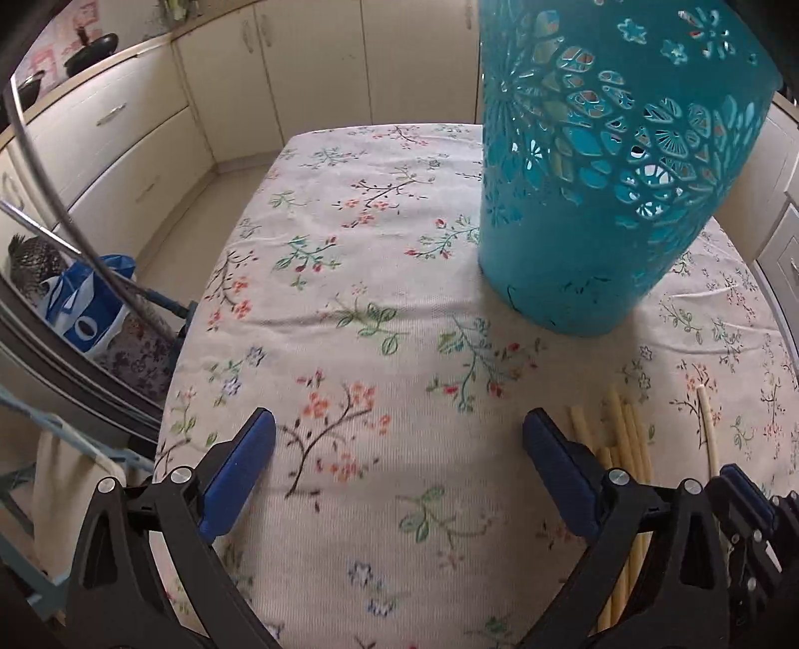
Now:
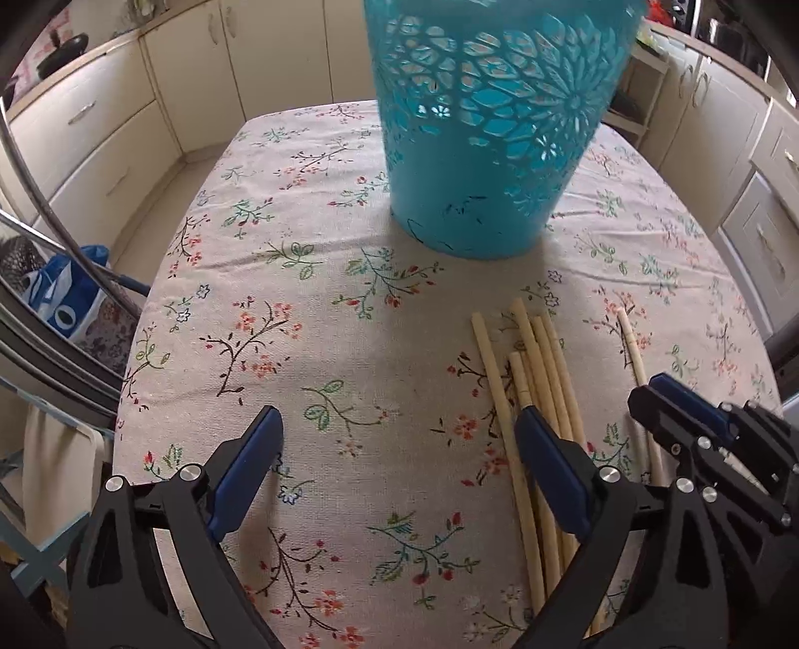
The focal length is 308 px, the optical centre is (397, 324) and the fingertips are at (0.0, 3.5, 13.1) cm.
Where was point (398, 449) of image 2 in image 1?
[501, 556]
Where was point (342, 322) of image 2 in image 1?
[439, 414]
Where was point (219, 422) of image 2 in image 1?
[290, 527]
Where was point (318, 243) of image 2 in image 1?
[401, 306]
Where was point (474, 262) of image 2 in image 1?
[573, 340]
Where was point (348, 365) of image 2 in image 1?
[449, 469]
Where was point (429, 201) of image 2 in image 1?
[544, 274]
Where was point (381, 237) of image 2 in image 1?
[474, 304]
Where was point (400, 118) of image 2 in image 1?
[531, 172]
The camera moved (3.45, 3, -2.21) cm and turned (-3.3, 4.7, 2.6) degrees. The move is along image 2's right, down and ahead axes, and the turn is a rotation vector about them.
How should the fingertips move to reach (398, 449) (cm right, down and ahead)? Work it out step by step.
In image 1: (501, 556)
Lens distortion: too large to triangulate
Estimated depth: about 11.4 cm
Right of the camera: about 0.1 cm
Down from the camera: about 4.9 cm
Offset = (right, down, depth) - fingertips = (0.1, 4.9, 11.4) - (0.0, 3.5, 13.1) = (0.1, 1.4, -1.7) cm
Is that point where the fingertips would close? yes
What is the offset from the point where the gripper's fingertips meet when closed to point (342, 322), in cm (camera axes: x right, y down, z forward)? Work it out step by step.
In image 1: (439, 414)
Lens distortion: small
With the camera's turn undone = (439, 414) rotated by (3.3, -4.7, -2.6) degrees = (417, 393)
Shift in x = 417 - 342 = 75 px
Pixels from centre = 417 - 397 = 20 px
Depth = (focal length * move right - pixels from centre * move ahead) / shift = (308 * 3.45 - 20 * (-2.21)) / 75 = (1062.6 - (-44.2)) / 75 = 1106.8 / 75 = 14.8 cm
Right of the camera = (x - centre x) * depth / focal length = (342 - 397) * 14.8 / 308 = -2.6 cm
Down from the camera = (y - centre y) * depth / focal length = (322 - 324) * 14.8 / 308 = -0.1 cm
Offset = (right, down, depth) - fingertips = (-2.6, -0.1, 14.8) - (0.0, 3.5, 13.1) = (-2.6, -3.6, 1.7) cm
Is that point where the fingertips would close? no
